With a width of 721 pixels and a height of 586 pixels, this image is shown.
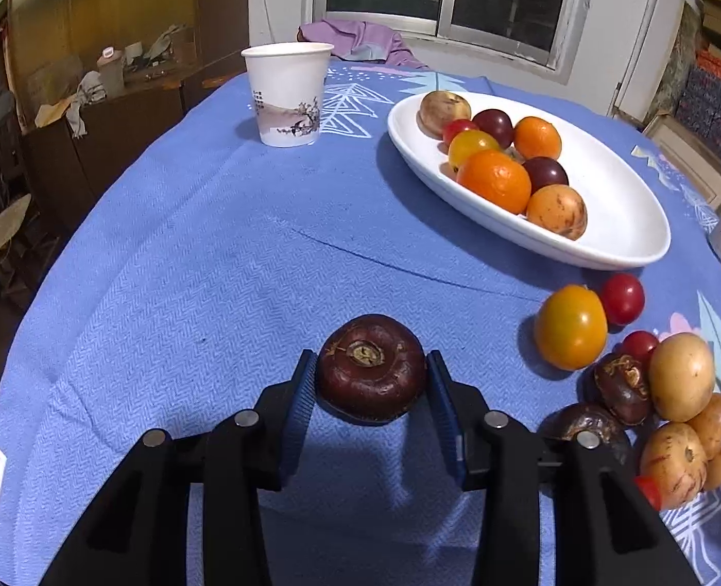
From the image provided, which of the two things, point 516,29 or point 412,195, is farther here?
point 516,29

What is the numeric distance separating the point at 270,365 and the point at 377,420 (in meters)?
0.049

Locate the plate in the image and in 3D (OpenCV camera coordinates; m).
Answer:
(627,209), at (0.245, -0.074, 0.206)

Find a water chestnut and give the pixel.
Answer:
(369,367)

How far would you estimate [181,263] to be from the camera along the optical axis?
0.152m

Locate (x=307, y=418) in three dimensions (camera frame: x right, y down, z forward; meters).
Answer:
(-0.018, 0.043, 0.101)

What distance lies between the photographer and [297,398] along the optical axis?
3.69 inches

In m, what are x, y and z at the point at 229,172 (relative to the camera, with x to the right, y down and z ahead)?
(-0.097, -0.088, 0.209)

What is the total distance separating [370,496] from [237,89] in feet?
1.465

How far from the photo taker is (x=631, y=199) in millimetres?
207

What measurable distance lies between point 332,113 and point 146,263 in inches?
9.40

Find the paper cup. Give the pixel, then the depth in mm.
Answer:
[287,91], 197 mm

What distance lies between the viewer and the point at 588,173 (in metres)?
0.244

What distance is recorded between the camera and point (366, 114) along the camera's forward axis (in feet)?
0.941

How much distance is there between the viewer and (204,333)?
0.130 metres

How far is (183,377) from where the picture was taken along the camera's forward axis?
11.6 cm

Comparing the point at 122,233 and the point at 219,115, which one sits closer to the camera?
the point at 122,233

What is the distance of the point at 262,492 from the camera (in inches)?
3.70

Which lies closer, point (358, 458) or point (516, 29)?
point (358, 458)

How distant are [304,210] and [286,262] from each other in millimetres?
43
